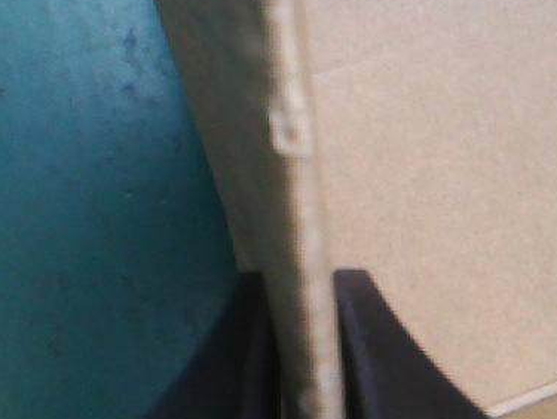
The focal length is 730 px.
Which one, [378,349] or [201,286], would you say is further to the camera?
[201,286]

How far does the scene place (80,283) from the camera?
0.229 metres

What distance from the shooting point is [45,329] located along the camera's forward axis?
22.9cm

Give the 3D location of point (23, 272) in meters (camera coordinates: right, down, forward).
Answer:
(-0.076, 0.018, 0.226)

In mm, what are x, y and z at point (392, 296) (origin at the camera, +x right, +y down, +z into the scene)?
(31, 23, 200)

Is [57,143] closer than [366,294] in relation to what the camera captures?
No

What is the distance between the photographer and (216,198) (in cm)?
23.3

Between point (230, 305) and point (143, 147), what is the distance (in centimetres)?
13.3

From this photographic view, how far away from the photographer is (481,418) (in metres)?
0.077

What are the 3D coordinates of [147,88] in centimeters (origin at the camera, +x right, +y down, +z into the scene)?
(-4.1, -3.8, 22.6)

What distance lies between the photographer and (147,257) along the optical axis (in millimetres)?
232

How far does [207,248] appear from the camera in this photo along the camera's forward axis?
0.235 meters

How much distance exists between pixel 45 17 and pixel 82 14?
11mm

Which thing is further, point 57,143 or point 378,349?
point 57,143

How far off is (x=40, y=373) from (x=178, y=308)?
1.74 inches

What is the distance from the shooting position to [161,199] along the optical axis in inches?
9.07

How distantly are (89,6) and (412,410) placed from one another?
0.180 metres

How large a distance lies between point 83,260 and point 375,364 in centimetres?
15.7

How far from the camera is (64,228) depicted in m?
0.226

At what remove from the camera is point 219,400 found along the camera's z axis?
82 millimetres
